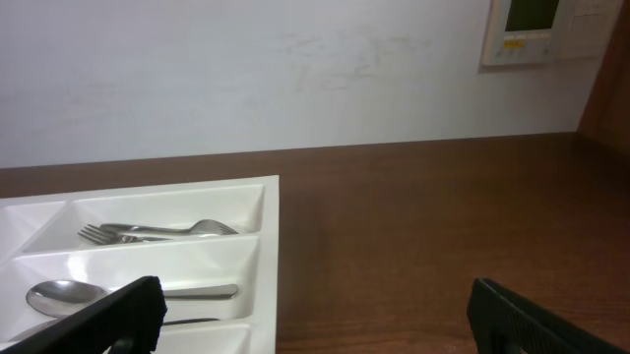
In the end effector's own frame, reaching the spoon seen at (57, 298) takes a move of twenty-four centimetres left, sixteen centimetres down and fifteen centimetres forward.
